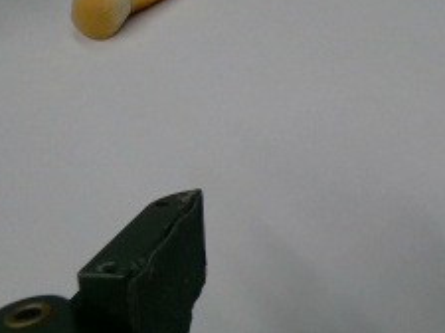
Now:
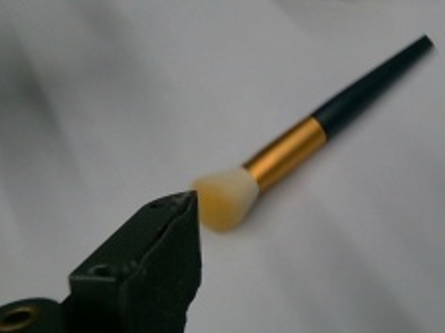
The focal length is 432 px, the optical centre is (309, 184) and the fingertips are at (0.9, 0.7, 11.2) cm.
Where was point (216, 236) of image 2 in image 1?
[92, 41]
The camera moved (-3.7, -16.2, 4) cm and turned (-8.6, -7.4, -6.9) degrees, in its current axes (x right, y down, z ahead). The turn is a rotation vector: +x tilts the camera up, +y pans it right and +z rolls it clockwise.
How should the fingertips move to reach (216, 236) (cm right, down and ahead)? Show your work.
Match in image 1: (92, 41)
Lens distortion: small
Corrected for the turn = (92, 41) rotated by (8.6, 7.4, 6.9) degrees = (169, -48)
Shift in y = -48 - 236 = -284 px
Pixels from centre = -48 - 184 = -232 px
Depth = (focal length * move down - pixels from centre * move ahead) / shift = (432 * (-16.2) - (-232) * 4) / (-284) = (-6998.4 - (-928)) / (-284) = -6070.4 / (-284) = 21.4 cm
Right of the camera = (x - centre x) * depth / focal length = (216 - 309) * 21.4 / 432 = -4.6 cm
Down from the camera = (y - centre y) * depth / focal length = (236 - 184) * 21.4 / 432 = 2.6 cm
From the fingertips = (right, down, depth) - fingertips = (-4.6, 2.6, 21.4) - (0.9, 0.7, 11.2) = (-5.5, 1.9, 10.2) cm
Is that point where the fingertips would close? no
